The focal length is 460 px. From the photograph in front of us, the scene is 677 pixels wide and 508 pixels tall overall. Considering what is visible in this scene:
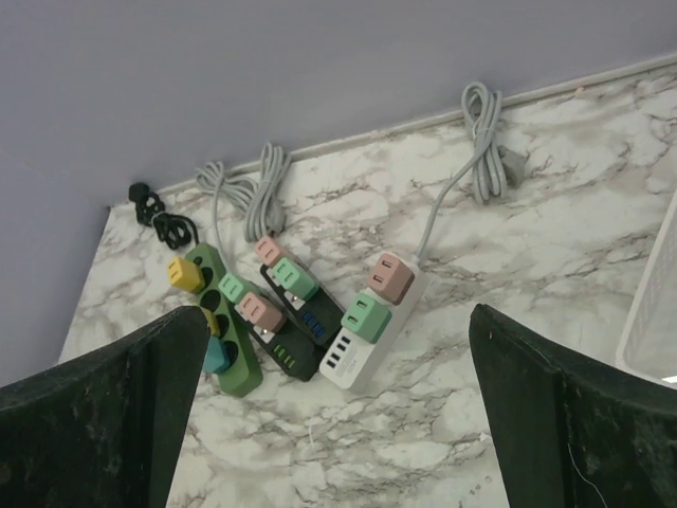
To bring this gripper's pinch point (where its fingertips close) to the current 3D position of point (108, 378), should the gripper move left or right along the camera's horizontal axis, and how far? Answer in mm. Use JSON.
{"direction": "left", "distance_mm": 45}

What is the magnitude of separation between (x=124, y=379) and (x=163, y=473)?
0.116ft

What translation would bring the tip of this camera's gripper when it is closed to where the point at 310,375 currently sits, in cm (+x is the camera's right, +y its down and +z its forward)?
(-3.2, 12.4, 39.8)

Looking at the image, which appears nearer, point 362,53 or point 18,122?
point 362,53

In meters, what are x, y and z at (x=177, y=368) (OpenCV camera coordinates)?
(-0.044, 0.031, 0.127)

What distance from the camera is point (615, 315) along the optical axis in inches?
16.72

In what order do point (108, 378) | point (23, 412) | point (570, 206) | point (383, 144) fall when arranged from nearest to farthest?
point (23, 412) → point (108, 378) → point (570, 206) → point (383, 144)

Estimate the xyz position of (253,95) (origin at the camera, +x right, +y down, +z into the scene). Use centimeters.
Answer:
(-11.8, -22.0, 64.3)

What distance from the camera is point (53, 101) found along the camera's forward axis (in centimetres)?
69.4

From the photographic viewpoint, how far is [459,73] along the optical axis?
0.574 meters

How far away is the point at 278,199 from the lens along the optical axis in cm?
71.6

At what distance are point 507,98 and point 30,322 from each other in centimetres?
86.8

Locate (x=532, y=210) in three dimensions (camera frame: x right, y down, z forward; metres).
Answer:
(0.218, -0.049, 0.508)

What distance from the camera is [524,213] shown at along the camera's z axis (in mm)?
511

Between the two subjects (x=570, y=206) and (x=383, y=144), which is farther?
(x=383, y=144)

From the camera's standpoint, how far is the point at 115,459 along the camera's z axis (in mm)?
94

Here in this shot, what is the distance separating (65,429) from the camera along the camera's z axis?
7.9 cm

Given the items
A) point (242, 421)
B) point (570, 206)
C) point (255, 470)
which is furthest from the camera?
point (242, 421)

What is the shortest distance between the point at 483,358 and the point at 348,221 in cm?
50.3

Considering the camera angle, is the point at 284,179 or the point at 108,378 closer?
the point at 108,378

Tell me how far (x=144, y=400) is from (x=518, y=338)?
0.089 metres

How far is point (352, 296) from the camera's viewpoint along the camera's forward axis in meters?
0.574

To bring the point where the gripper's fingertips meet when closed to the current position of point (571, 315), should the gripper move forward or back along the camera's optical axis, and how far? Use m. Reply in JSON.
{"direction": "forward", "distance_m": 0.294}

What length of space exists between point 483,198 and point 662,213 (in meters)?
0.175

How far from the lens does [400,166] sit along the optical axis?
627 mm

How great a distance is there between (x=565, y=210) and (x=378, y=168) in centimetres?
25.5

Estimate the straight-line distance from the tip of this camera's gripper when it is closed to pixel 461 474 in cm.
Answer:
36.1
